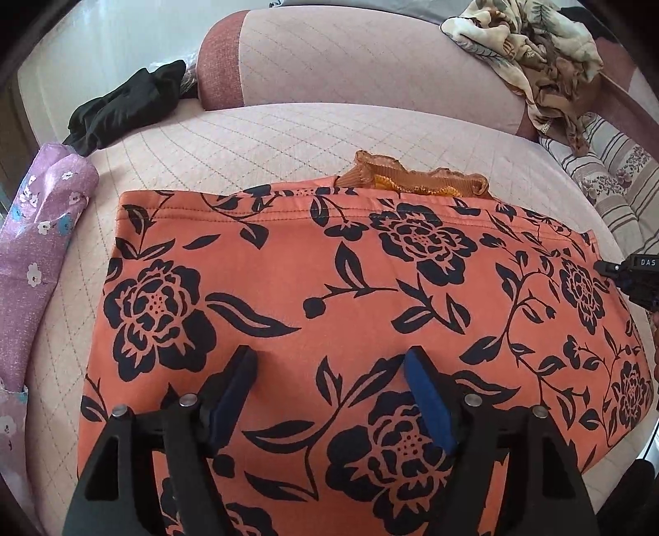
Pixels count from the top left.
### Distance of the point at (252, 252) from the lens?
14.3 centimeters

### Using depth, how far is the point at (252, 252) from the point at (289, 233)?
2.6 centimeters

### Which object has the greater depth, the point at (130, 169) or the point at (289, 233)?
the point at (130, 169)

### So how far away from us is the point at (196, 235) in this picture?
14.8 centimeters

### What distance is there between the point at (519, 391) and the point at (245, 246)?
18.3 centimeters

